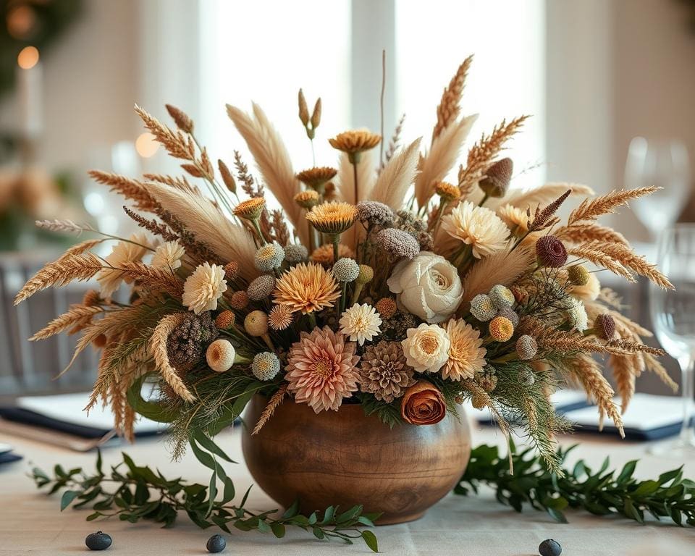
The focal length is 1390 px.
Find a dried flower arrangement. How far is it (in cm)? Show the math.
Position in the image: (355, 286)
Edges: (30, 281), (669, 286)
Size in the image = √((669 − 30)² + (286 − 281)²) = 639 px
Real size ≈ 57.6 cm
Depth = focal length × real size / size in the image = 1390 × 57.6 / 639 = 125.3 cm
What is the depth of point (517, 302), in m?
1.26
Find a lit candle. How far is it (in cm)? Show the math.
Position in the image: (30, 92)
Edges: (28, 46), (32, 138)
Size in the image = √((32 − 28)² + (138 − 46)²) = 92 px
Real size ≈ 19.5 cm
Depth = focal length × real size / size in the image = 1390 × 19.5 / 92 = 294.6 cm
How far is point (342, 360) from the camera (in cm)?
122.0
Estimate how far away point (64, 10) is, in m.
4.07
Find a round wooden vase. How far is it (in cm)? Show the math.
Position in the image: (353, 460)
Edges: (245, 449), (464, 469)
Size in the image = √((464 − 245)² + (469 − 449)²) = 220 px
Real size ≈ 19.9 cm
Depth = focal length × real size / size in the image = 1390 × 19.9 / 220 = 125.7 cm
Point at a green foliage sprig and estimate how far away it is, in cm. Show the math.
Position in the image: (193, 499)
Edges: (31, 476), (373, 525)
Size in the image = √((373 − 31)² + (525 − 476)²) = 345 px
Real size ≈ 32.9 cm
Depth = focal length × real size / size in the image = 1390 × 32.9 / 345 = 132.6 cm
